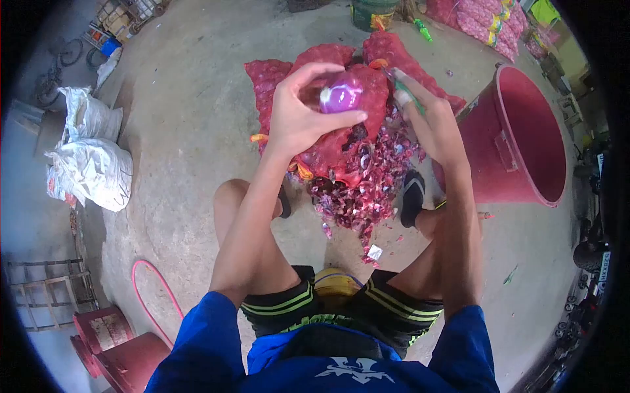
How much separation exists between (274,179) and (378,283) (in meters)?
0.373

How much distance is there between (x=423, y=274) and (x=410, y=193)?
51.2 centimetres

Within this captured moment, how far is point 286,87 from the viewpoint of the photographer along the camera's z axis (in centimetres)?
23.2

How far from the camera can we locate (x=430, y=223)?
0.472 metres

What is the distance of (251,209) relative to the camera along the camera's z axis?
278mm

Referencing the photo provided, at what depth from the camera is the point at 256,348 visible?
0.390 meters

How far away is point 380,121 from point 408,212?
39.6 centimetres

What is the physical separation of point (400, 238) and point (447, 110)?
2.163 feet

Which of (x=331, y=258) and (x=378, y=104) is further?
(x=331, y=258)

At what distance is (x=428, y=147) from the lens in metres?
0.249

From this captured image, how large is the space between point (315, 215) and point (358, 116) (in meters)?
0.626

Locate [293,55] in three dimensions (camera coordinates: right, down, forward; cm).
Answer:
(-7.5, -78.4, 91.9)

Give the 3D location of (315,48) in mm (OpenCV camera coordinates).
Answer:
(32, -625, 682)

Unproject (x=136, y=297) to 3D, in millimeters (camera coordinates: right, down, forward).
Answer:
(-1249, 732, 935)

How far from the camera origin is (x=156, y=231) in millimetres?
929

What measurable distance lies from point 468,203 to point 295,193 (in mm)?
688

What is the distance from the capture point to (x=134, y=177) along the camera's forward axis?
3.346ft

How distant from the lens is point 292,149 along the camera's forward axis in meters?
0.256

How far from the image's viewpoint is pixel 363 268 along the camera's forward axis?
2.604 feet
